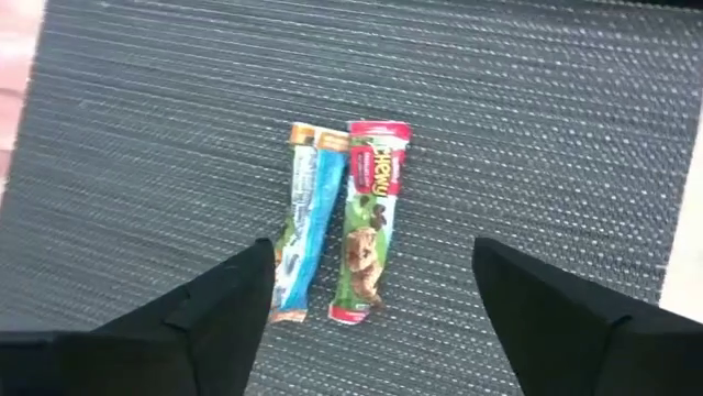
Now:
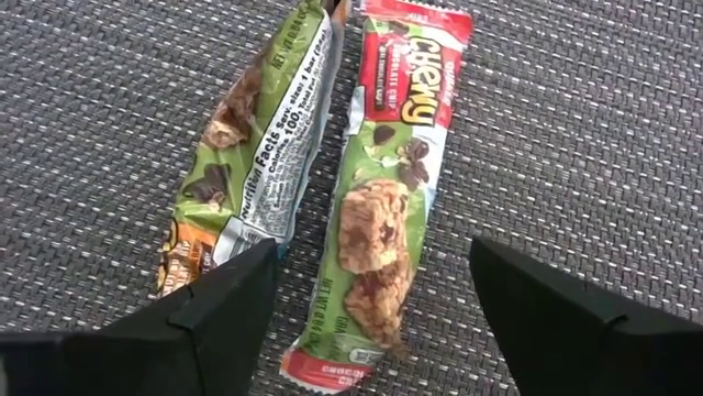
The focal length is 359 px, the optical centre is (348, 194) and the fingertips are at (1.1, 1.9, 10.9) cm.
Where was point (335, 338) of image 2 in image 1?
[348, 300]
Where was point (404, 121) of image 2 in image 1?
[373, 193]
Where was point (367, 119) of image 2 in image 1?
[356, 192]
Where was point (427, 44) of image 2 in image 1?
[382, 150]
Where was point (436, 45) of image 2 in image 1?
[387, 149]
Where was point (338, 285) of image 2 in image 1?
[346, 277]
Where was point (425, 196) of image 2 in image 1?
[385, 231]
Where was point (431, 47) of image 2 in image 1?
[384, 151]
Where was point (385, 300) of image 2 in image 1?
[367, 282]
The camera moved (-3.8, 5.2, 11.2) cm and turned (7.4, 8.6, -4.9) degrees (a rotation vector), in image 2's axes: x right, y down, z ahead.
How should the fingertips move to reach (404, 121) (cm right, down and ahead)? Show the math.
In image 1: (373, 193)
Lens distortion: small
Without the rotation = (373, 193) rotated by (-7.4, -8.6, 4.9) degrees = (317, 240)
Shift in y = 240 - 121 = 119 px
Pixels from centre = 240 - 194 = 46 px
Depth = (focal length · move down - pixels from centre · move ahead) / shift = (359 · 5.2 - 46 · 11.2) / 119 = (1866.8 - 515.2) / 119 = 1351.6 / 119 = 11.4 cm
Right of the camera = (x - centre x) · depth / focal length = (404 - 348) · 11.4 / 359 = 1.8 cm
Down from the camera = (y - centre y) · depth / focal length = (121 - 194) · 11.4 / 359 = -2.3 cm
From the fingertips = (right, down, depth) - fingertips = (1.8, -2.3, 11.4) - (1.1, 1.9, 10.9) = (0.7, -4.2, 0.5) cm
Would the fingertips close on that exact spot? no
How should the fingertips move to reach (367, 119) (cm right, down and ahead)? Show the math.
In image 1: (356, 192)
Lens distortion: small
Without the rotation = (356, 192) rotated by (-7.4, -8.6, 4.9) degrees = (300, 237)
Shift in y = 237 - 119 = 118 px
Pixels from centre = 237 - 194 = 43 px
Depth = (focal length · move down - pixels from centre · move ahead) / shift = (359 · 5.2 - 43 · 11.2) / 118 = (1866.8 - 481.6) / 118 = 1385.2 / 118 = 11.7 cm
Right of the camera = (x - centre x) · depth / focal length = (367 - 348) · 11.7 / 359 = 0.6 cm
Down from the camera = (y - centre y) · depth / focal length = (119 - 194) · 11.7 / 359 = -2.4 cm
From the fingertips = (right, down, depth) - fingertips = (0.6, -2.4, 11.7) - (1.1, 1.9, 10.9) = (-0.5, -4.3, 0.8) cm
Would the fingertips close on that exact spot? no
